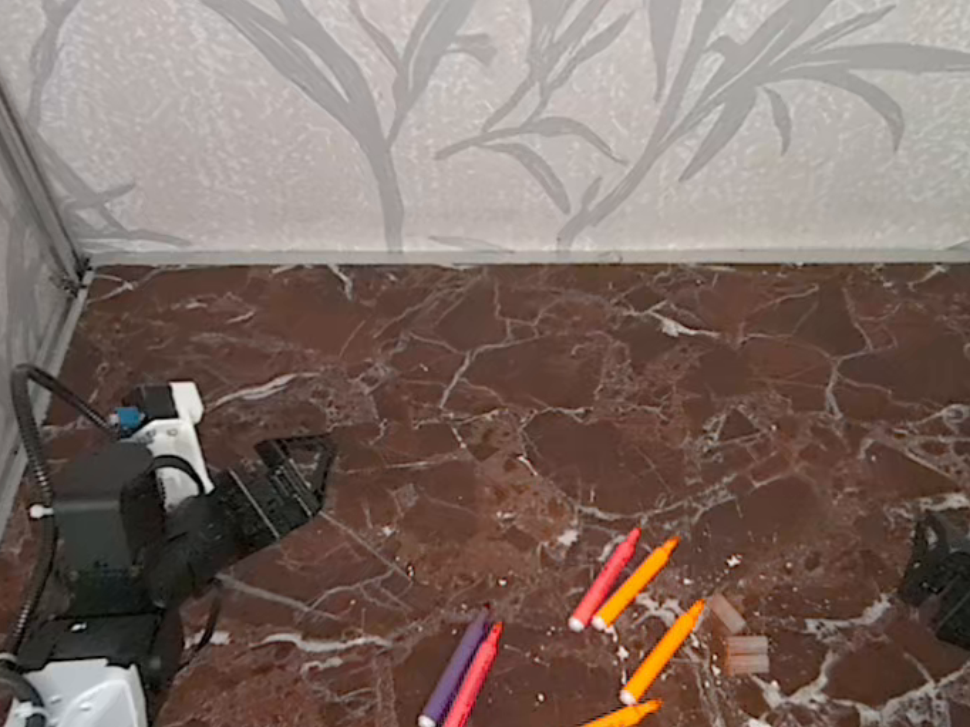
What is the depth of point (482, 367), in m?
1.140
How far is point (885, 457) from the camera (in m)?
1.065
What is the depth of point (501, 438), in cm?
108.1
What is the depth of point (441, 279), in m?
1.226
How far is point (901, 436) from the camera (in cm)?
108.5
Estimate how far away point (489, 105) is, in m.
1.125
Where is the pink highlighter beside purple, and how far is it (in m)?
(487, 660), 0.916 m
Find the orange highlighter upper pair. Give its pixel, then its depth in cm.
(605, 618), 94.1 cm
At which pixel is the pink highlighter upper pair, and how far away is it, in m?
(632, 539), 0.999 m
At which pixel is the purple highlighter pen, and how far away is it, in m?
(470, 638), 0.934 m
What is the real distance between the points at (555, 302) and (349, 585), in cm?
40.9
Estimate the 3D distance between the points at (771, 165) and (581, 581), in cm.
52.8
